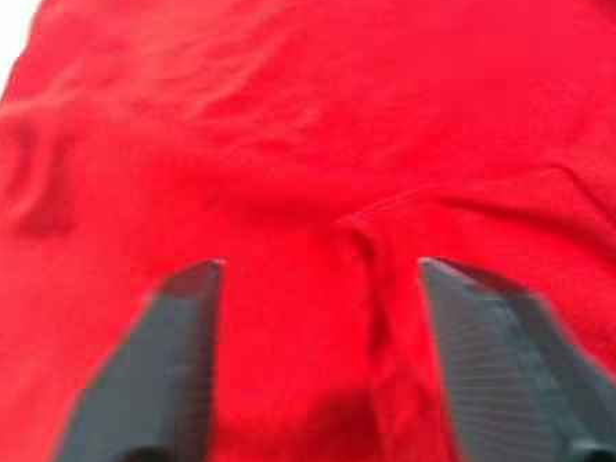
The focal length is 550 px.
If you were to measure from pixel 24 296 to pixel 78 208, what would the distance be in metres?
0.034

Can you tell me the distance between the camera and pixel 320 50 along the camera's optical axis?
17.9 cm

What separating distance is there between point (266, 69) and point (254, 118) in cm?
2.2

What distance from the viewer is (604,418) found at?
0.062 m

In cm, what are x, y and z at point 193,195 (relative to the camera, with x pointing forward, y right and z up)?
(16.2, -3.5, 1.1)

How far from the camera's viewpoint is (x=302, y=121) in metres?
0.165

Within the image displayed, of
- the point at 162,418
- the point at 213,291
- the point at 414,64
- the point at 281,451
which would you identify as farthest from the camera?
the point at 414,64

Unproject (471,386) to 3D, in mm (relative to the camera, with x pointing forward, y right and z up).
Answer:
(80, 23, -22)

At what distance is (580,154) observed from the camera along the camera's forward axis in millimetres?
128

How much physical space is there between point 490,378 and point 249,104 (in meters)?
0.124

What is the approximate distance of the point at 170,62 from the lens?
20.0cm

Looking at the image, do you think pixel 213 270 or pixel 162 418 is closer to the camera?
pixel 162 418

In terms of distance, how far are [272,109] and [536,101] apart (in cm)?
7.5

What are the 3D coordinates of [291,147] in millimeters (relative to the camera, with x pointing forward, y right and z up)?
(159, -5, 24)

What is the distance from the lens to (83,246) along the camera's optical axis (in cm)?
17.1

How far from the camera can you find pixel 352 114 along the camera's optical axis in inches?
6.36

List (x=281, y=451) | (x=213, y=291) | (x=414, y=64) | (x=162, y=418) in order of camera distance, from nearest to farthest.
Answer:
1. (x=162, y=418)
2. (x=213, y=291)
3. (x=281, y=451)
4. (x=414, y=64)

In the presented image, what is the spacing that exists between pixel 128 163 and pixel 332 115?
6.8 cm

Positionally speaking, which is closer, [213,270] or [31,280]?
[213,270]

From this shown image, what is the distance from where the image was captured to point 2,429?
15.6 centimetres

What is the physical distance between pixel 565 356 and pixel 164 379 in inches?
1.91

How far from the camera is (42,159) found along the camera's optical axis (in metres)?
0.188
